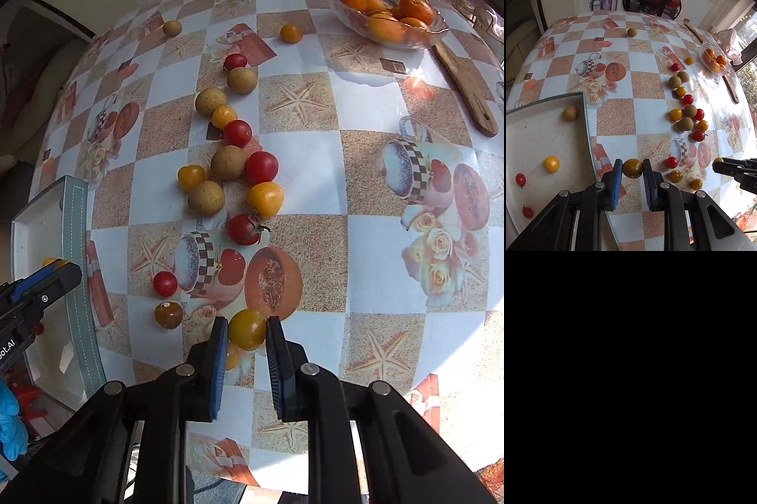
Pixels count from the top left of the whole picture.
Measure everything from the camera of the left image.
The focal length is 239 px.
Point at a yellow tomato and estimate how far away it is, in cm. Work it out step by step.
Position in the image: (246, 329)
Edge pixels: (246, 350), (248, 309)
Size in the image = √((248 − 246)² + (350 − 309)²) = 41 px
True size ≈ 2.1 cm
Distance from the camera = focal length × true size / size in the image = 239 × 2.1 / 41 = 12.2 cm
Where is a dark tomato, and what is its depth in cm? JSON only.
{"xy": [169, 315], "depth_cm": 16.8}
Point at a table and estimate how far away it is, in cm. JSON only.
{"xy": [309, 171], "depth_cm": 15.3}
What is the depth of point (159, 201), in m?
0.191
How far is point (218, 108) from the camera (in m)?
0.155
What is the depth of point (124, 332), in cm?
20.6
